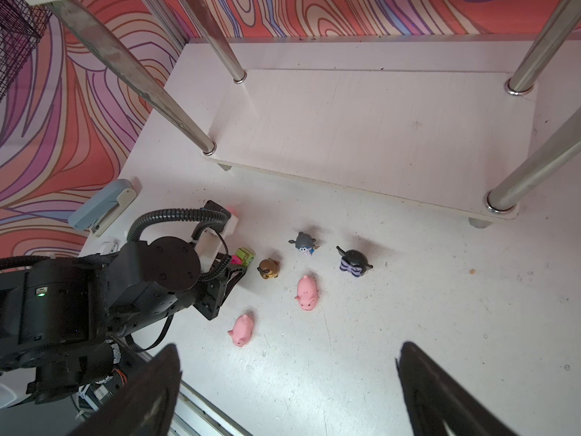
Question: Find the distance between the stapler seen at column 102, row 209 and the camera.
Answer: about 56.7 cm

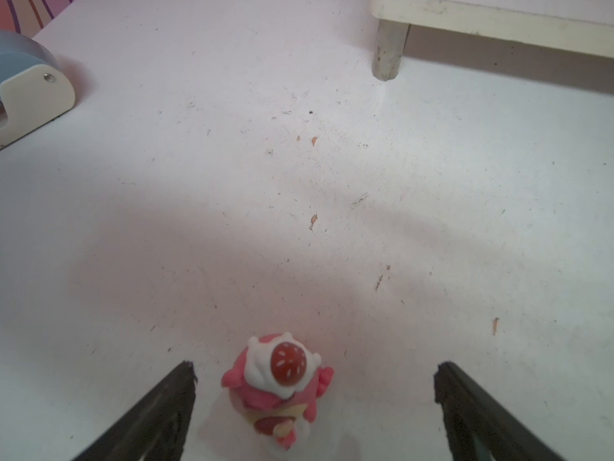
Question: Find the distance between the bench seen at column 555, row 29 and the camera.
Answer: about 15.1 cm

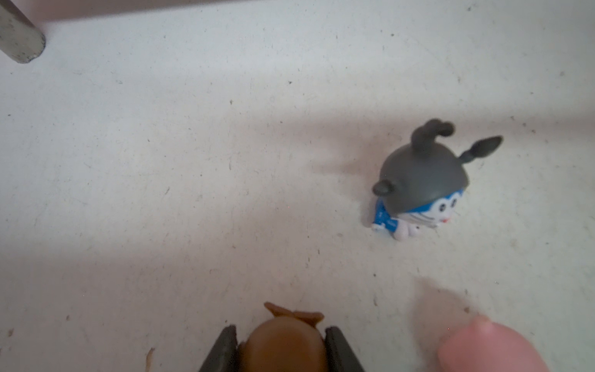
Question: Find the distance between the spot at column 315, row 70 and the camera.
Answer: about 15.8 cm

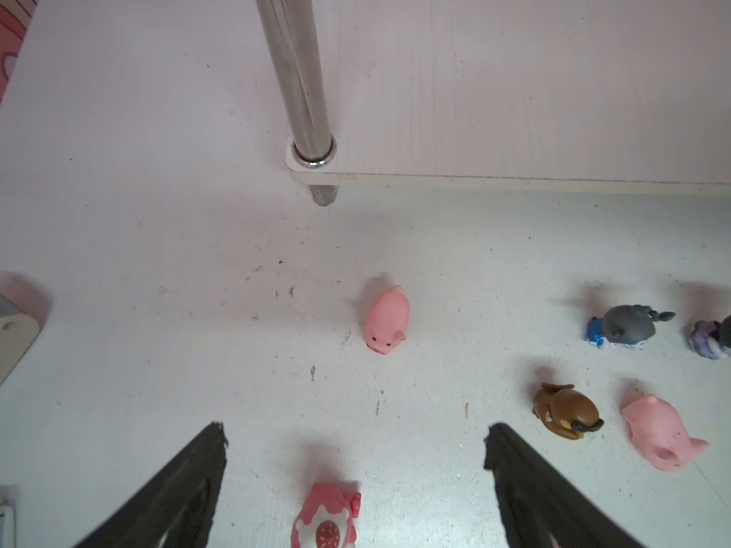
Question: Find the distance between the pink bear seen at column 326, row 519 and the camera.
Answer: about 17.9 cm

